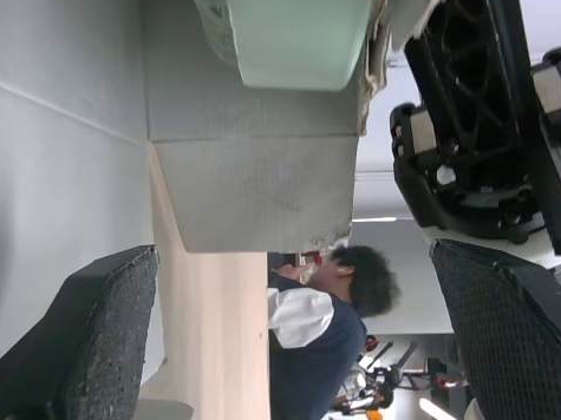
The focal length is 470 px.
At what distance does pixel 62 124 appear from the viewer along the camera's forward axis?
0.12 meters

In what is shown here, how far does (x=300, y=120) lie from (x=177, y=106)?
0.05 m

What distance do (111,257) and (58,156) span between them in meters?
0.05

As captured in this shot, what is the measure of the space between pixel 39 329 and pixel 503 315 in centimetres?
7.1

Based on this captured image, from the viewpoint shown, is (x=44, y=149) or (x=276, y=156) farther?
(x=276, y=156)

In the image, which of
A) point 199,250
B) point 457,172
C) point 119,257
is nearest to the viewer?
point 119,257

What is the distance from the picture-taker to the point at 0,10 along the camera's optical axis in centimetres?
9.9

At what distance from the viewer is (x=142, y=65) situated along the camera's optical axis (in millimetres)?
185

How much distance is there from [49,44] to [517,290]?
117mm

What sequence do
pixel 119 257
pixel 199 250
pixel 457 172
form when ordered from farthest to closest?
1. pixel 199 250
2. pixel 457 172
3. pixel 119 257

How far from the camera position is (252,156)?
0.637ft

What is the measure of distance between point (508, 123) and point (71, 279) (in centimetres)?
11.6

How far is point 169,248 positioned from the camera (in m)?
0.22

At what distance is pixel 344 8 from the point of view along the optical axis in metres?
0.09

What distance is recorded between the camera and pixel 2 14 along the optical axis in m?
0.10

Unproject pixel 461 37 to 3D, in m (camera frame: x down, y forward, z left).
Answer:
(-0.045, 0.123, -0.047)

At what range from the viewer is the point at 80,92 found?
0.13m

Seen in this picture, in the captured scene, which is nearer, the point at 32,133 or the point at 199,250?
the point at 32,133

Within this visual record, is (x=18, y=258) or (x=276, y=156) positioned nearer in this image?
(x=18, y=258)

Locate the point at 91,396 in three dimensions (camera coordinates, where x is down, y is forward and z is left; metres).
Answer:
(0.027, 0.065, 0.027)

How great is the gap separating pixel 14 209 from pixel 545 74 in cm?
13.8

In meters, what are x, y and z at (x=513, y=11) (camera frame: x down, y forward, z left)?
(-0.048, 0.114, -0.056)

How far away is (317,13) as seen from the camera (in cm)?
9.2
